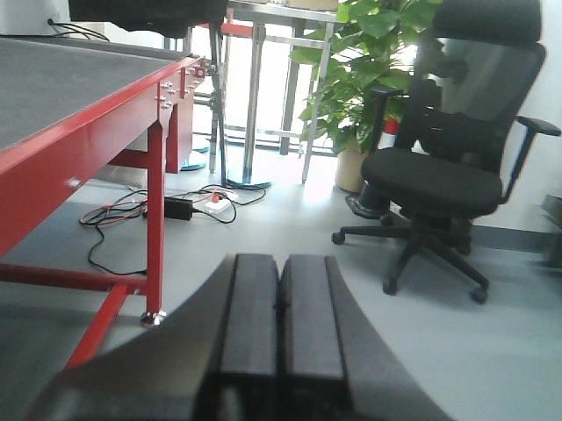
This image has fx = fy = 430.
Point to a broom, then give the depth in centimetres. I don't see the broom anywhere in the frame.
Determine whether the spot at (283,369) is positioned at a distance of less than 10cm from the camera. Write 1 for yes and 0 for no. 1
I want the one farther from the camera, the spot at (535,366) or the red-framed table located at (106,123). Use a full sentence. Between the spot at (535,366) and the red-framed table located at (106,123), the more distant from the lens is the spot at (535,366).
